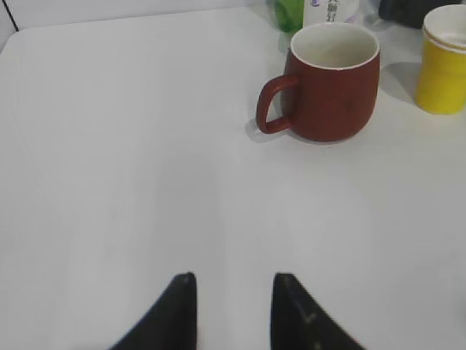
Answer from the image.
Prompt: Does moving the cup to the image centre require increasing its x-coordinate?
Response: No

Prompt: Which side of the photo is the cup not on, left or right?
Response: Left

